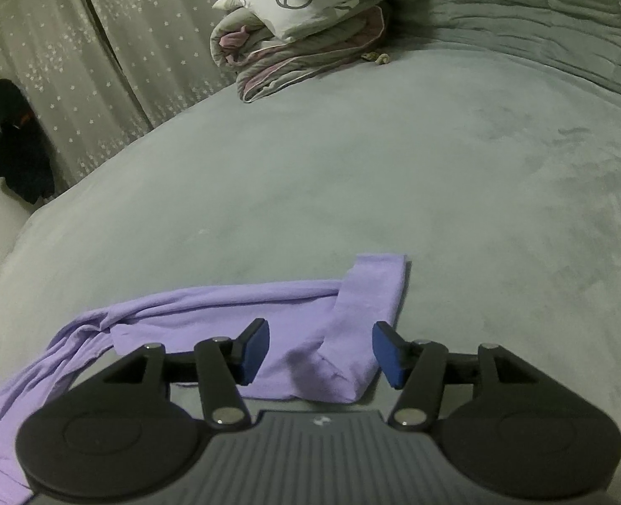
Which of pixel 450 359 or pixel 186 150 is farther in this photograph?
pixel 186 150

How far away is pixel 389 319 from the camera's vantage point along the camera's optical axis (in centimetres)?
16.8

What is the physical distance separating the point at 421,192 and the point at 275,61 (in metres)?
0.686

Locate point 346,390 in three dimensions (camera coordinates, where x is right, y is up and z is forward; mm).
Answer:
(18, -71, 150)

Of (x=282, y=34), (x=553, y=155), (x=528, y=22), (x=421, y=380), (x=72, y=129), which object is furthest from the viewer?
(x=72, y=129)

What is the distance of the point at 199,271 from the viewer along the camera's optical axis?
0.898 feet

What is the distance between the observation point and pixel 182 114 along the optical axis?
115.1 centimetres

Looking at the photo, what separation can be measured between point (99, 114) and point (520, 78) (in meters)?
2.501

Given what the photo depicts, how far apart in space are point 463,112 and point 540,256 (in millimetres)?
230

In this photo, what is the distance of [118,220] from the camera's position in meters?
0.478

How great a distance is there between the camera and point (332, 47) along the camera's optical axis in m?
0.685

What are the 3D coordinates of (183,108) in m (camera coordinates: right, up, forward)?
(-0.937, 1.045, 1.976)

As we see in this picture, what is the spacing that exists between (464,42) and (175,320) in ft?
2.265

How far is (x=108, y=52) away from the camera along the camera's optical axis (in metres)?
1.529

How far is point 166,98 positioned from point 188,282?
220.0 cm

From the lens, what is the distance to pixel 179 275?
11.10 inches

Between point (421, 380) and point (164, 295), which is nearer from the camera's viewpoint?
point (421, 380)

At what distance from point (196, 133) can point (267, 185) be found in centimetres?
49.0

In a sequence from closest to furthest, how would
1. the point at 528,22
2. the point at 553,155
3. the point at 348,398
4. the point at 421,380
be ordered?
the point at 421,380 < the point at 348,398 < the point at 553,155 < the point at 528,22

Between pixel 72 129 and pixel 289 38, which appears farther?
pixel 72 129

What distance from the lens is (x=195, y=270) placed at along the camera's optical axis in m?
0.277

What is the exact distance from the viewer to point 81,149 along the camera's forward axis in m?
1.847

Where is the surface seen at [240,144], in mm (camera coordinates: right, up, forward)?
(-119, 181, 495)
